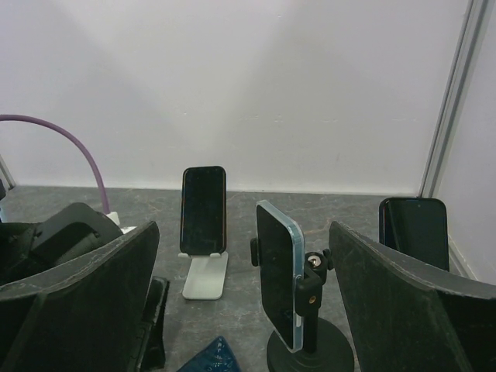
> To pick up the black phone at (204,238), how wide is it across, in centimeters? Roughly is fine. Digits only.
7
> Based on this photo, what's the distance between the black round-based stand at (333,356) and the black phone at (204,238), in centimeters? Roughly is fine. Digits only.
25
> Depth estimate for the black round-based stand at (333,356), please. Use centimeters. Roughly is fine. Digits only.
38
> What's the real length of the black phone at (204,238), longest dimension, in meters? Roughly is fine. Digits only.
0.15
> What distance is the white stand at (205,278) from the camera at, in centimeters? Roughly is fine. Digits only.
52
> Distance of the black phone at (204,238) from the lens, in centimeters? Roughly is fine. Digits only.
49
